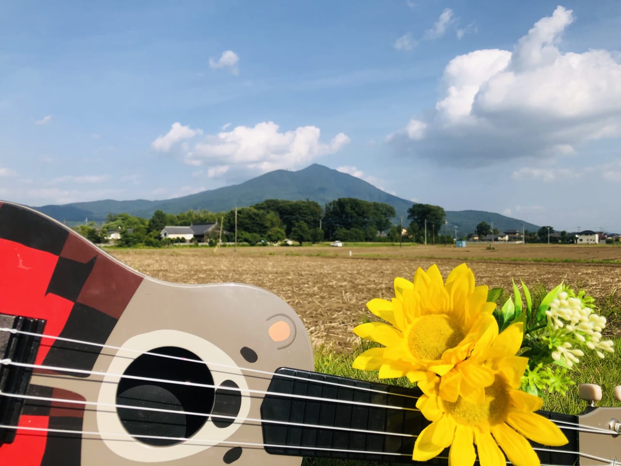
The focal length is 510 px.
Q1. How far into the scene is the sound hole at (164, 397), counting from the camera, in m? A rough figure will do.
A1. 0.27 m

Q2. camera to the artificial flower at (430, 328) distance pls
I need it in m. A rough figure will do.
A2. 0.26 m

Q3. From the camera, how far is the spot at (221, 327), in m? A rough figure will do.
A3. 0.27 m

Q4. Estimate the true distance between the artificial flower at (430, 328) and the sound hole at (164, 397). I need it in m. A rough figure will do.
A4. 0.14 m

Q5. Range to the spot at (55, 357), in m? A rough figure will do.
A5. 0.26 m

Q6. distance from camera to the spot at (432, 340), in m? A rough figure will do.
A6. 0.26 m

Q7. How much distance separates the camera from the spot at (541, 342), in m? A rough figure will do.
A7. 0.27 m

